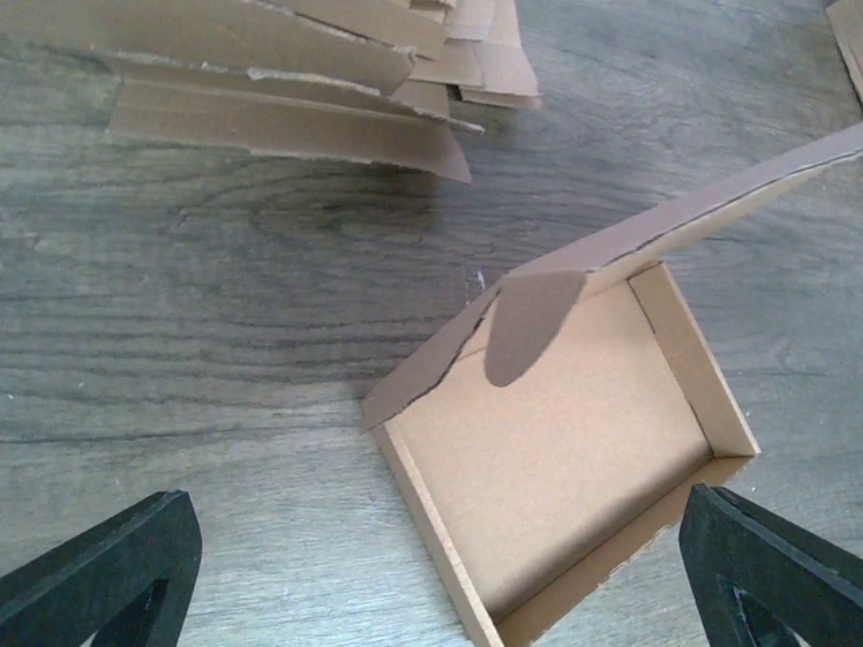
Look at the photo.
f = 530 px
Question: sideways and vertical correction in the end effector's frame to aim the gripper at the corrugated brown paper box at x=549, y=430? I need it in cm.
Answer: 6.4cm right; 10.9cm down

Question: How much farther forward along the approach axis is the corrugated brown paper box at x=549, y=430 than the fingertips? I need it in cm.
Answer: 17.8cm

